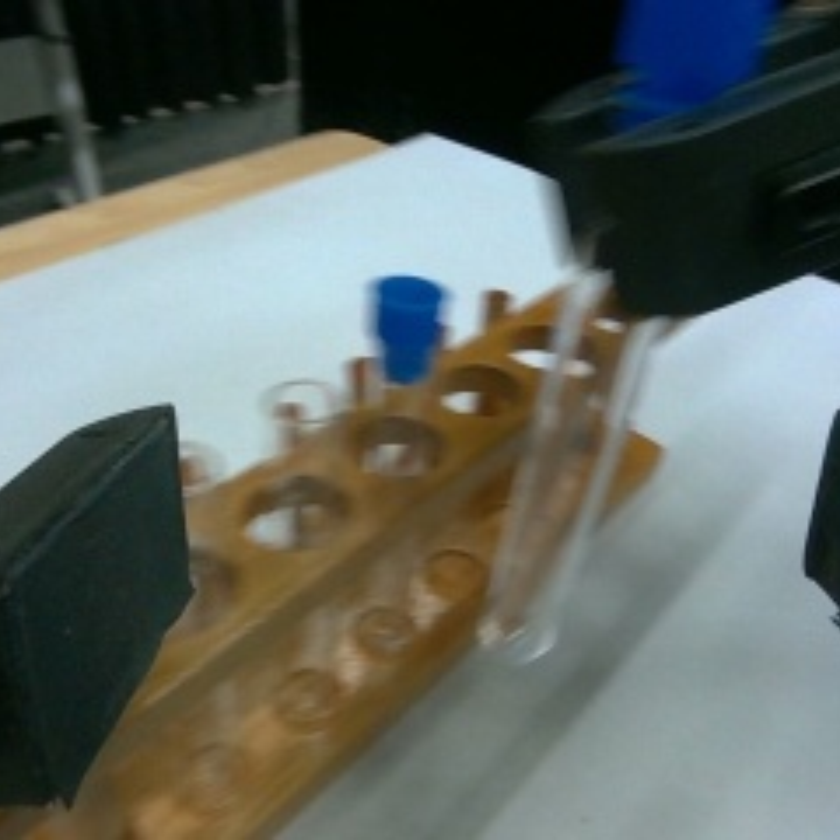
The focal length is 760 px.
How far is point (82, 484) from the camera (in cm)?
6.9
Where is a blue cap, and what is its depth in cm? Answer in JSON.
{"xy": [407, 295], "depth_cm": 16.1}
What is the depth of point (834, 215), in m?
0.09
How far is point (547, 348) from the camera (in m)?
0.23
